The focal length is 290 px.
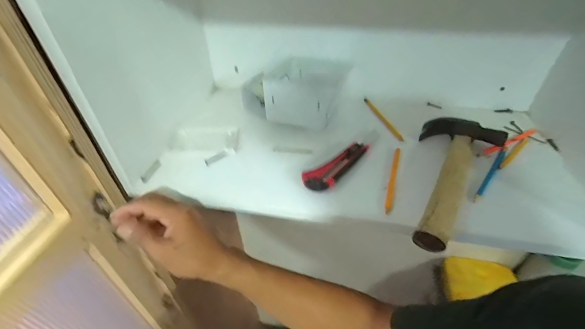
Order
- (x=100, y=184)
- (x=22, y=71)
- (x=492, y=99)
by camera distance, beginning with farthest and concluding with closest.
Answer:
(x=492, y=99) → (x=100, y=184) → (x=22, y=71)

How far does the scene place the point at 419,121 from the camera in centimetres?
65.5

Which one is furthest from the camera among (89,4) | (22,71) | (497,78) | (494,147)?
(497,78)

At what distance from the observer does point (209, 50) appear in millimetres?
639

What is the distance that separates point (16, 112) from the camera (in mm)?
290

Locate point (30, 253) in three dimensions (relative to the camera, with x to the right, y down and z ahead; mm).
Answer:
(-293, 99, 331)

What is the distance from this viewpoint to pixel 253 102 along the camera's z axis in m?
0.596

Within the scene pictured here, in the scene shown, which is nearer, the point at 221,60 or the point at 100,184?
the point at 100,184

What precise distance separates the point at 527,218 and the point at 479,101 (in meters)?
0.307

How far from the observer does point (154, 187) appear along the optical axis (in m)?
0.458

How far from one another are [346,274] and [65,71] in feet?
3.282

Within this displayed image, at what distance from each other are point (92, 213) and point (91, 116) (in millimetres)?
128

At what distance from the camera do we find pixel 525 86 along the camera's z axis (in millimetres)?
529

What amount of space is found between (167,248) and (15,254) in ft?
0.515

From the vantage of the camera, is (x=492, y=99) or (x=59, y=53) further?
(x=492, y=99)

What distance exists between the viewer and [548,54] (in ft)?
1.461

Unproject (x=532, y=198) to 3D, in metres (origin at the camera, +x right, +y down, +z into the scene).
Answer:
(0.335, 0.048, 0.412)

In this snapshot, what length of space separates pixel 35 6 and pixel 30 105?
0.098 metres

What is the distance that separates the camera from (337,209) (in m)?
0.420

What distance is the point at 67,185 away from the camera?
1.181ft

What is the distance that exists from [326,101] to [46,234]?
1.568 feet

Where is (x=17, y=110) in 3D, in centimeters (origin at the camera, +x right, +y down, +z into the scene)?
(-27.1, -5.3, 29.0)

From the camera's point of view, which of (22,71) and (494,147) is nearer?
(22,71)
